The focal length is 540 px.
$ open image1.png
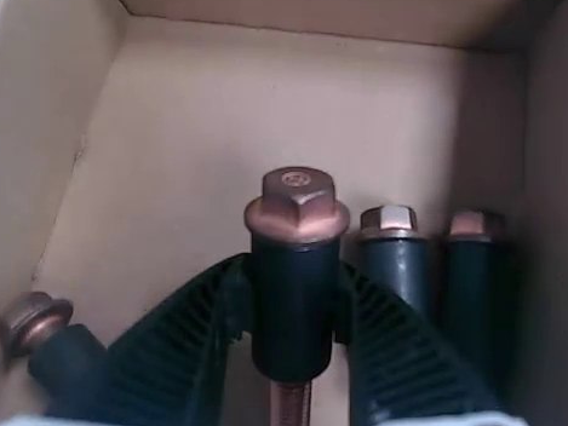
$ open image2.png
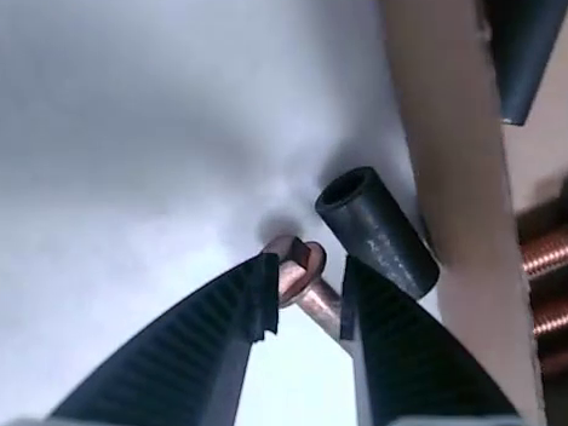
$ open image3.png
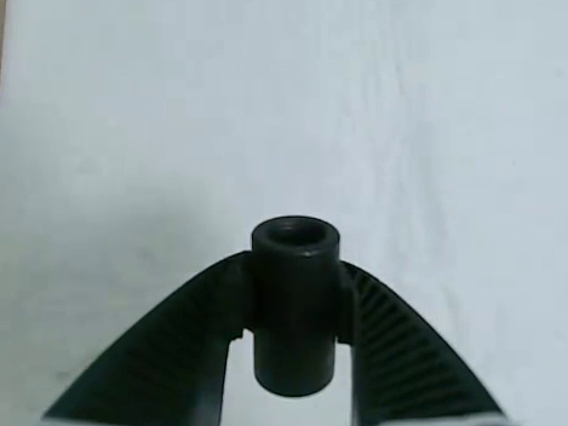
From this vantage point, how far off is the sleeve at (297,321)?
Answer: I'd estimate 12.6 centimeters.
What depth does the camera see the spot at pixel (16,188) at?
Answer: Roughly 20.3 centimeters from the viewpoint.
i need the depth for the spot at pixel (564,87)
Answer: It's 20.5 centimeters away.
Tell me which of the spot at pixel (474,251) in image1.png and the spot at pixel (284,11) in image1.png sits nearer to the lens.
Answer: Closer: the spot at pixel (474,251) in image1.png
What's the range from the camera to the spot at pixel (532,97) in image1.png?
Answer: Around 17.3 centimeters.
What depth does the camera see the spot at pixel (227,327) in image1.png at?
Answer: I'd say 11.7 centimeters.
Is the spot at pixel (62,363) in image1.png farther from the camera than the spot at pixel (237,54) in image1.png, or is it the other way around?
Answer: Farther: the spot at pixel (237,54) in image1.png
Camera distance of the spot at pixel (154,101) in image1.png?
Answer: The camera is 20.0 centimeters from the spot at pixel (154,101) in image1.png.
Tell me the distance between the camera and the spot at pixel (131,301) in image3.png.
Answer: I'd say 19.2 centimeters.
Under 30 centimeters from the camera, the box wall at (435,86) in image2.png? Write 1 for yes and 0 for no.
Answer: 1
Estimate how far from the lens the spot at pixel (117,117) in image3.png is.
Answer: Estimated at 20.9 centimeters.
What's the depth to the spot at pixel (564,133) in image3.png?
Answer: I'd estimate 20.0 centimeters.
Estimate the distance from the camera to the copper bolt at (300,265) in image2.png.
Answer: It's roughly 14.3 centimeters from the lens.
